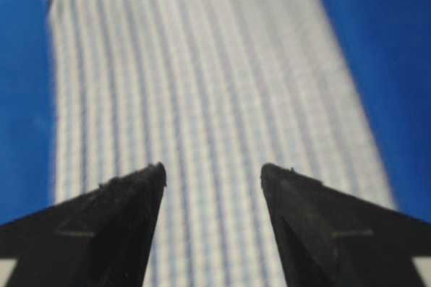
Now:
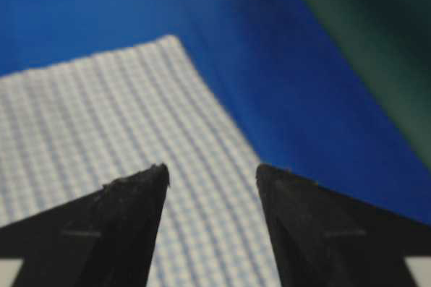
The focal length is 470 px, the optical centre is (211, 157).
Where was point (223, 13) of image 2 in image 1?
out of view
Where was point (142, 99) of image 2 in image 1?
[244, 25]
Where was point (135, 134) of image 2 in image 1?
[232, 65]
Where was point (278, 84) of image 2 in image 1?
[409, 18]
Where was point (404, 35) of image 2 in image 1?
out of view
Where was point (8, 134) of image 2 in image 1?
[100, 54]
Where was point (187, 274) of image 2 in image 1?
[270, 229]
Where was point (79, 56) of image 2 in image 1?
out of view
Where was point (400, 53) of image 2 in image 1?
out of view
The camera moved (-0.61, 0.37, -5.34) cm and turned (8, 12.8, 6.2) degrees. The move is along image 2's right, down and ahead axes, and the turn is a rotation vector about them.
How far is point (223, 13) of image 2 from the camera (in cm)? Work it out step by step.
In image 1: out of view, so can't triangulate
Depth by eye ~ 64.4 cm
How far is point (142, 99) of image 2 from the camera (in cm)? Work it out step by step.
In image 1: (244, 25)
Lens distortion: small
Corrected for the turn = (244, 25) rotated by (-8, -12.8, -6.2) degrees = (128, 95)
Shift in x = 128 - 142 = -14 px
Pixels from centre = 128 - 211 = -83 px
Depth = (focal length * move right - pixels from centre * move ahead) / shift = (470 * (-0.61) - (-83) * (-5.34)) / (-14) = (-286.7 - 443.22) / (-14) = -729.92 / (-14) = 52.1 cm
